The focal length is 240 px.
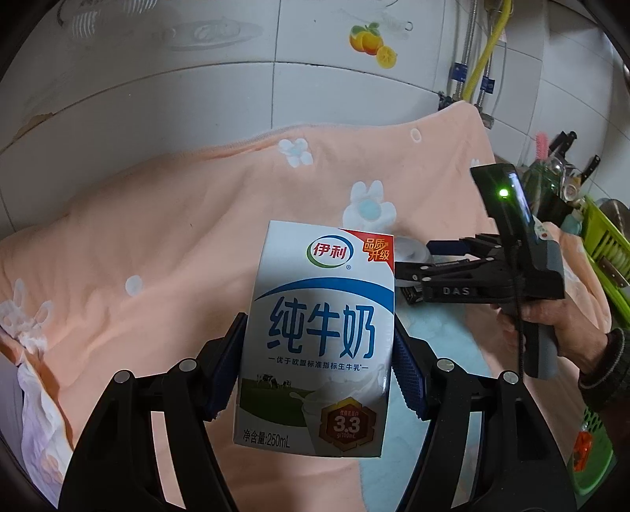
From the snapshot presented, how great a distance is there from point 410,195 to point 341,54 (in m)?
0.236

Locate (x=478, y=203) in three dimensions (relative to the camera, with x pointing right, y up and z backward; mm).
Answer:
(304, 95, -379)

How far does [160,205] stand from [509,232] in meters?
0.289

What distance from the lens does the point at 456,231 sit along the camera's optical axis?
1.200 feet

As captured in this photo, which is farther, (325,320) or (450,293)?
(450,293)

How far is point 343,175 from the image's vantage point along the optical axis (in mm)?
291

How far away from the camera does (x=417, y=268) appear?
21.3 cm

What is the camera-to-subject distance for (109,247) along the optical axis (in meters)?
0.167

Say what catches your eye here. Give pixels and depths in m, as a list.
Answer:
- blanket [158,236]: 0.195 m

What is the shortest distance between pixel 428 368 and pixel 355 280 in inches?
1.97

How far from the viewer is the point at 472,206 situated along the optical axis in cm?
37.7

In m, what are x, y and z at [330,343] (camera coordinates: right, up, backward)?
(0.006, -0.036, -0.094)

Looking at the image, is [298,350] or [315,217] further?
[315,217]

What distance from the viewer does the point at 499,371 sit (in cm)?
18.9

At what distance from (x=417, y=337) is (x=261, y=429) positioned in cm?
19.5

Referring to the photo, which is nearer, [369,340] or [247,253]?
[369,340]

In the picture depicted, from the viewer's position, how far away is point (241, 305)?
23.0 cm

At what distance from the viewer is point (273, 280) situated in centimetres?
10.6
